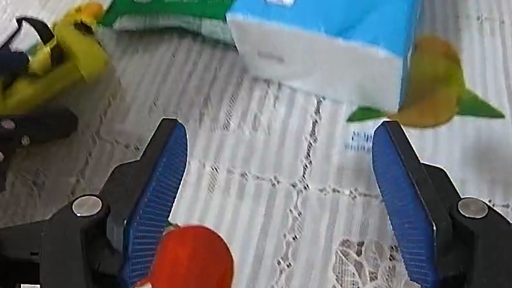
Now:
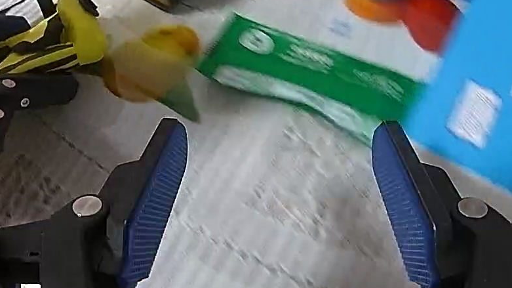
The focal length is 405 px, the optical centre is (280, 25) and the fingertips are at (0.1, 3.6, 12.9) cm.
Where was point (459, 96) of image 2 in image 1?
out of view
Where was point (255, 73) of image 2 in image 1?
[144, 16]
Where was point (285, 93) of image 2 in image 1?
[167, 23]
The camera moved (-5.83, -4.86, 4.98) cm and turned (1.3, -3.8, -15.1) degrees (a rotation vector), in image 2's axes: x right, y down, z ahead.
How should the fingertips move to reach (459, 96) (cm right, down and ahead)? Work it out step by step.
In image 1: out of view, so can't triangulate
Estimated depth: about 15.5 cm
Right of the camera: about 7.5 cm
Down from the camera: about 3.0 cm
Offset = (right, down, depth) - fingertips = (7.5, 3.0, 15.5) - (0.1, 3.6, 12.9) = (7.4, -0.6, 2.6) cm
Between the fingers? no
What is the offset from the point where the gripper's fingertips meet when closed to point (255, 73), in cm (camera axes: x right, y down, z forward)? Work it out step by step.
In image 1: (144, 16)
Lens distortion: small
Corrected for the turn = (144, 16) rotated by (-1.3, 3.8, 15.1) degrees = (179, -6)
Disparity in y = -6 - 73 = -79 px
Pixels from centre = -6 - 25 = -31 px
Depth = (focal length * move down - pixels from centre * move ahead) / disparity = (405 * (-4.86) - (-31) * 4.98) / (-79) = (-1968.3 - (-154.38)) / (-79) = -1813.92 / (-79) = 23.0 cm
Right of the camera = (x - centre x) * depth / focal length = (255 - 280) * 23.0 / 405 = -1.4 cm
Down from the camera = (y - centre y) * depth / focal length = (73 - 25) * 23.0 / 405 = 2.7 cm
Offset = (right, down, depth) - fingertips = (-1.4, 2.7, 23.0) - (0.1, 3.6, 12.9) = (-1.5, -0.9, 10.1) cm
Between the fingers? no
